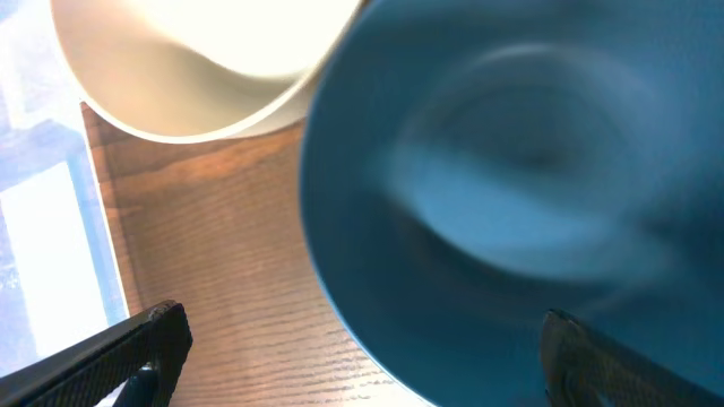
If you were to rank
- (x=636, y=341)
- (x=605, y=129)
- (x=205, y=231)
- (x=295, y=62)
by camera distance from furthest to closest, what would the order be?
1. (x=205, y=231)
2. (x=295, y=62)
3. (x=605, y=129)
4. (x=636, y=341)

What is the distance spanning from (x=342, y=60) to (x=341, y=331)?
0.462ft

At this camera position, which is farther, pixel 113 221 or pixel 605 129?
pixel 113 221

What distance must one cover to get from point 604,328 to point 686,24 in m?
0.116

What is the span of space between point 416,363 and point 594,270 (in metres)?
0.095

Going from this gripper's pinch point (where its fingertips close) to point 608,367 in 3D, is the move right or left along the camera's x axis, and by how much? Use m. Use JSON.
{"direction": "right", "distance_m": 0.047}

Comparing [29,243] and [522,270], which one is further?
[29,243]

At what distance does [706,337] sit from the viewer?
0.123 meters

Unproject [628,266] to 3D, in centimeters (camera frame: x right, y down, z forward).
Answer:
(11.7, 2.8, 15.8)

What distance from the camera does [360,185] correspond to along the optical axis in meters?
0.165

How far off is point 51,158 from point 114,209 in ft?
0.204

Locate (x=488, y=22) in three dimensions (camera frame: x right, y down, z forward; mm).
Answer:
(54, -76, 153)

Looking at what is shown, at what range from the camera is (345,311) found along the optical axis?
133mm

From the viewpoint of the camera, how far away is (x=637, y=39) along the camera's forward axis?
0.465ft

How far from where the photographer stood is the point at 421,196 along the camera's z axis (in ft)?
0.610

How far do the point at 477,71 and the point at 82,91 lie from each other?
184mm

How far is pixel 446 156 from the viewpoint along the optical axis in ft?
0.598

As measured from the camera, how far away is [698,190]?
146 mm

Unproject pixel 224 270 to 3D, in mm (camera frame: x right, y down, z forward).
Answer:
(-81, 42, 223)

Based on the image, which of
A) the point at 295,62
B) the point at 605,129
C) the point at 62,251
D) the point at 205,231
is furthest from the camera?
the point at 62,251

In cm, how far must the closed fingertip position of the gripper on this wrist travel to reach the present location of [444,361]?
5.9

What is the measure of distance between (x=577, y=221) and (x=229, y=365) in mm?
209

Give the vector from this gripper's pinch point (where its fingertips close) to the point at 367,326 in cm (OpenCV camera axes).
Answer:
(0.3, 1.1, 4.0)

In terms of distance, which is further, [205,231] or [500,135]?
[205,231]

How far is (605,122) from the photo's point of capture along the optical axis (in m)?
0.162

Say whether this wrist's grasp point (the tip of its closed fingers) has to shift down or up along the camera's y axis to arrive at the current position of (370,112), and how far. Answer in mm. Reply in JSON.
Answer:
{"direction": "up", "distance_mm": 73}

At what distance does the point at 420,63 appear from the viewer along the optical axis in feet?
0.525
